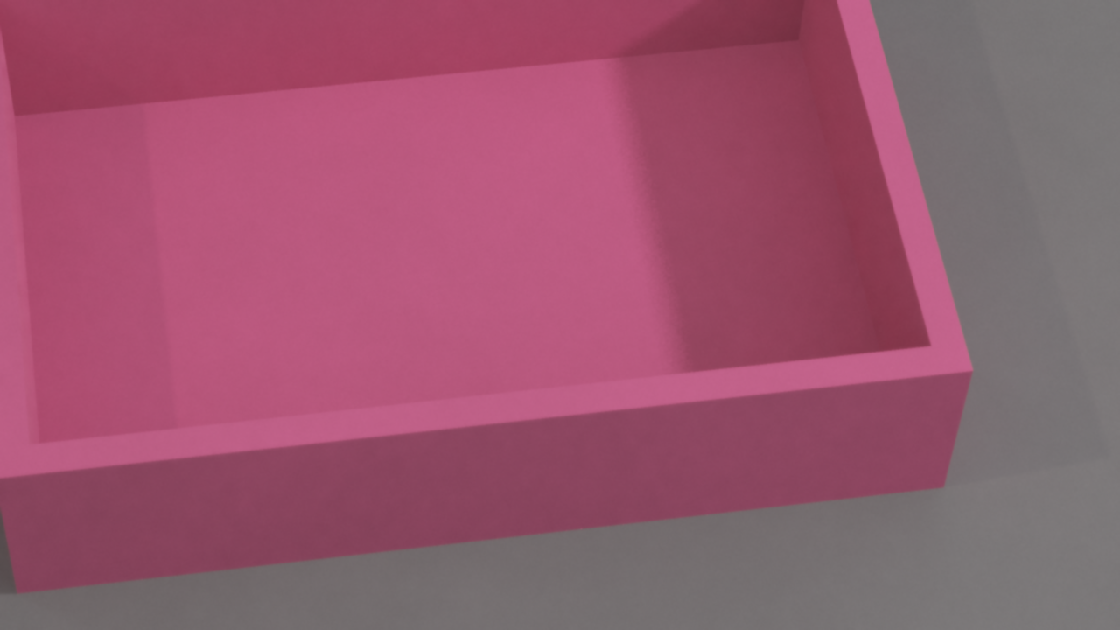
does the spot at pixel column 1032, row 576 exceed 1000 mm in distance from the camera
no
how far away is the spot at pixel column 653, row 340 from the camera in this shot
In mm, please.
553 mm
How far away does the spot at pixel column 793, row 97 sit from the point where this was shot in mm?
586 mm
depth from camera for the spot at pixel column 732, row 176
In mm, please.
575 mm
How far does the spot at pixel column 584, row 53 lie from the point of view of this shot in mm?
587 mm
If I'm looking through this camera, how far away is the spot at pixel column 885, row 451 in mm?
529 mm
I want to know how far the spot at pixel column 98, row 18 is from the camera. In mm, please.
559 mm
